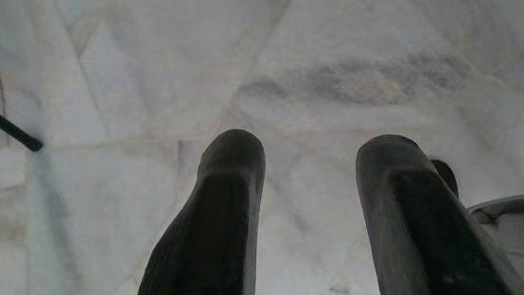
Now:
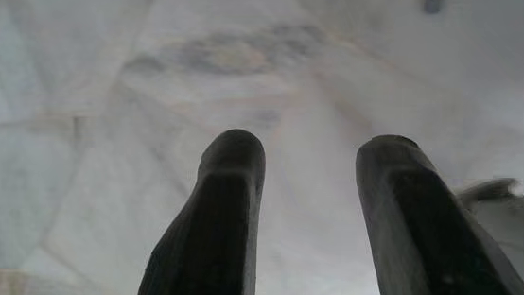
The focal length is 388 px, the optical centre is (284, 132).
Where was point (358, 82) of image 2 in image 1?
[505, 118]
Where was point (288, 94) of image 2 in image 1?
[426, 126]
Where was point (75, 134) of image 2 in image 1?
[179, 159]
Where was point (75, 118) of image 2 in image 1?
[180, 142]
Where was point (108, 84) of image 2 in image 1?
[219, 108]
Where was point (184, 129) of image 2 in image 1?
[308, 158]
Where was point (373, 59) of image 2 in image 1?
[521, 94]
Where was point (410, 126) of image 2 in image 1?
out of view
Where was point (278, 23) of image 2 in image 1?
[417, 53]
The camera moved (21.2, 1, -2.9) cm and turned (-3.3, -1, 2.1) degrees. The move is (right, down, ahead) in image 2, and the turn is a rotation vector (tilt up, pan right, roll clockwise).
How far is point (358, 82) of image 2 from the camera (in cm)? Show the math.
In image 1: (505, 118)
Lens distortion: small
Without the rotation = (505, 118) rotated by (3.3, 1, -2.1) degrees = (514, 87)
Shift in x = 514 - 358 = 156 px
Pixels from centre = 514 - 284 = 230 px
Depth = (focal length * move right - pixels from centre * move ahead) / shift = (388 * 21.2 - 230 * (-2.9)) / 156 = (8225.6 - (-667)) / 156 = 8892.6 / 156 = 57.0 cm
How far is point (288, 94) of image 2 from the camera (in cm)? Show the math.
In image 1: (426, 126)
Lens distortion: small
Without the rotation = (426, 126) rotated by (3.3, 1, -2.1) degrees = (433, 98)
Shift in x = 433 - 288 = 145 px
Pixels from centre = 433 - 284 = 149 px
Depth = (focal length * move right - pixels from centre * move ahead) / shift = (388 * 21.2 - 149 * (-2.9)) / 145 = (8225.6 - (-432.1)) / 145 = 8657.7 / 145 = 59.7 cm
